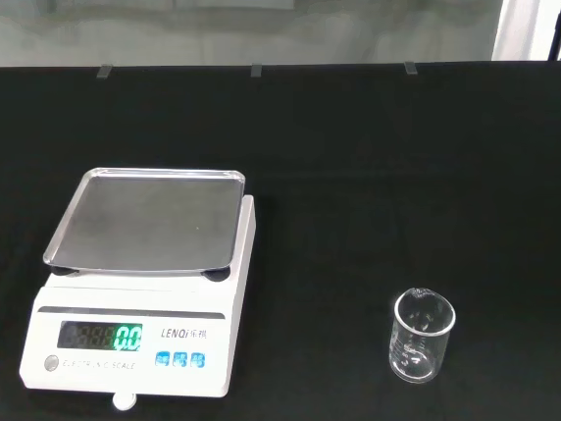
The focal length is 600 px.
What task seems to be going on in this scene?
It looks like a setup for weighing something, perhaps the glass container, on the electronic scale.
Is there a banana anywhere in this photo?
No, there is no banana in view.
From the camera, how far is the scale at 146,279? Report lengths in cm. Reply in plain English.
In camera coordinates, the scale at 146,279 has a depth of 58.2cm.
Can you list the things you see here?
Electronic scale, glass beaker, black-covered table
I'd like the distance from the camera to the surface at 226,279. Report lengths in cm. Reply in plain English.
The surface at 226,279 has a depth from the camera of 58.1cm.
Estimate depth: the surface at 438,168. Report lengths in cm. Reply in plain English.
The distance from the camera to the surface at 438,168 is 81.5cm.
Work out how far the surface at 127,10 is from the camera's viewpoint. Report lengths in cm. Reply in plain English.
The surface at 127,10 has a depth from the camera of 109.3cm.
